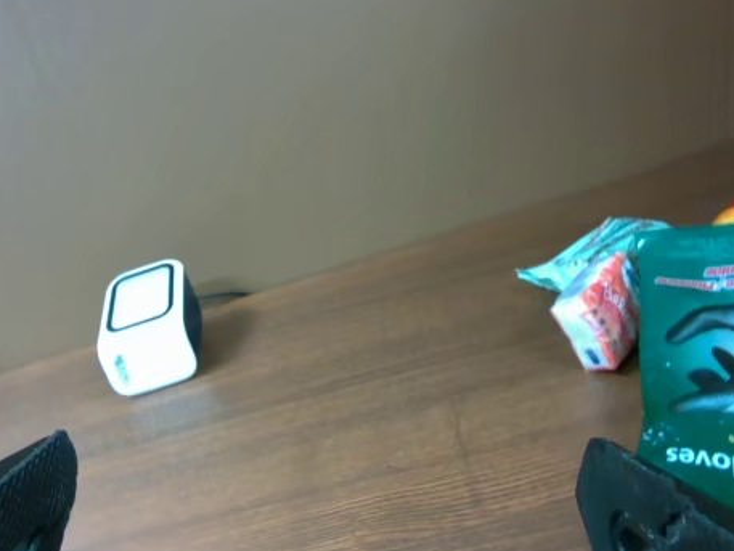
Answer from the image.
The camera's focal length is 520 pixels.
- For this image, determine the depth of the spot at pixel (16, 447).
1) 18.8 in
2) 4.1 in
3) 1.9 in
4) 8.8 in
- 1) 18.8 in
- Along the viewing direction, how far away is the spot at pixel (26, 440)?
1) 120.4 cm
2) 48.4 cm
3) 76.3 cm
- 2) 48.4 cm
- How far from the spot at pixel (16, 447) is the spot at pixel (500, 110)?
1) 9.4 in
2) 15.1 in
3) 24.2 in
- 3) 24.2 in
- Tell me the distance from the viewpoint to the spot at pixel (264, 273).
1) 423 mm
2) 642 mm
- 2) 642 mm
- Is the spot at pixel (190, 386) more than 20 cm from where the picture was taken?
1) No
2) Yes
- 2) Yes
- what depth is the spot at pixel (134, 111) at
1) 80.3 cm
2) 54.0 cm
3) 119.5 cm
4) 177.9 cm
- 2) 54.0 cm
